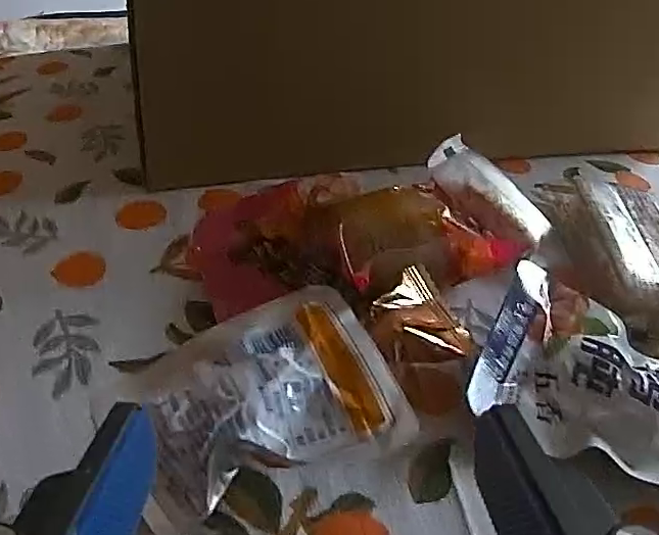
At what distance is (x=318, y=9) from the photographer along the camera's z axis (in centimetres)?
22.8

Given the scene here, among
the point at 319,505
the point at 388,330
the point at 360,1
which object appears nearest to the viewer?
the point at 319,505

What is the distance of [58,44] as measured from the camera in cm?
105.1

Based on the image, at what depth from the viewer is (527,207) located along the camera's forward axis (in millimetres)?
253

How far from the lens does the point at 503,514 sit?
0.321 feet

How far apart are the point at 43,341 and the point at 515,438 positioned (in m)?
0.158

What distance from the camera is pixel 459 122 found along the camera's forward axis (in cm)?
28.6

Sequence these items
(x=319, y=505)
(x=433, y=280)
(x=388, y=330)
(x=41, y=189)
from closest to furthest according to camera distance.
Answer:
(x=319, y=505) → (x=388, y=330) → (x=433, y=280) → (x=41, y=189)

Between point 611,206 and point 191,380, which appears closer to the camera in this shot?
point 191,380

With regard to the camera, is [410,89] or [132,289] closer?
[132,289]

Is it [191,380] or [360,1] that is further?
[360,1]

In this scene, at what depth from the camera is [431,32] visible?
249mm

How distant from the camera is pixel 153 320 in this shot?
8.20 inches

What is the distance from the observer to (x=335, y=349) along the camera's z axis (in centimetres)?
17.9

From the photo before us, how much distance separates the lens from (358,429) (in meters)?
0.160

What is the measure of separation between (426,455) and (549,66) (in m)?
0.197

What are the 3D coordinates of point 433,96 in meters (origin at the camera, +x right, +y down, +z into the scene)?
(0.047, -0.076, 0.271)

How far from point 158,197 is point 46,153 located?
7.5 centimetres

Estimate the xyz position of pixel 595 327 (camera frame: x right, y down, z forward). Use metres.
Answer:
(0.089, 0.020, 0.197)

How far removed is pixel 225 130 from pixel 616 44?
0.649ft

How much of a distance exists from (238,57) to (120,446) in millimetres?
175

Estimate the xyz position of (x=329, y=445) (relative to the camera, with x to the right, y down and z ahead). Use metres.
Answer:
(0.000, 0.047, 0.160)

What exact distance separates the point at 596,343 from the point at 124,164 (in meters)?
0.217
